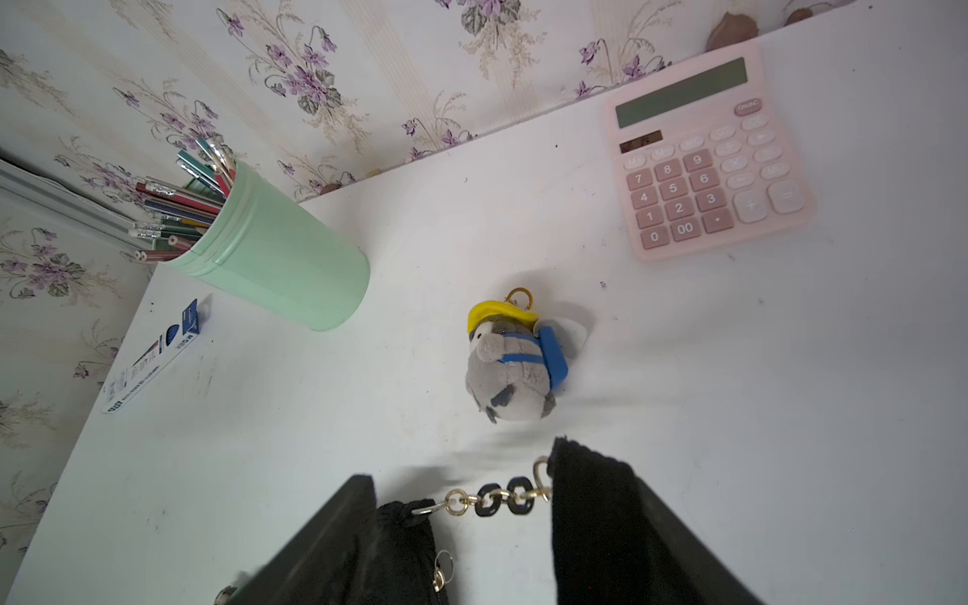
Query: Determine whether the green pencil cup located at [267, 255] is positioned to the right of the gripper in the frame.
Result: no
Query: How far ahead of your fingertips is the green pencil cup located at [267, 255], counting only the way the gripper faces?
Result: 21.3 cm
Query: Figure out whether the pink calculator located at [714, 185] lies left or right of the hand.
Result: right
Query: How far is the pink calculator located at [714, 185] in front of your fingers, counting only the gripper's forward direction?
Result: 20.5 cm
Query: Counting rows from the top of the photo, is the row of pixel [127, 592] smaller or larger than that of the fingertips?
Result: larger
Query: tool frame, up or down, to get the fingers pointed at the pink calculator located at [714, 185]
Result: up
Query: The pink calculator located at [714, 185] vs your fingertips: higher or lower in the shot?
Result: higher
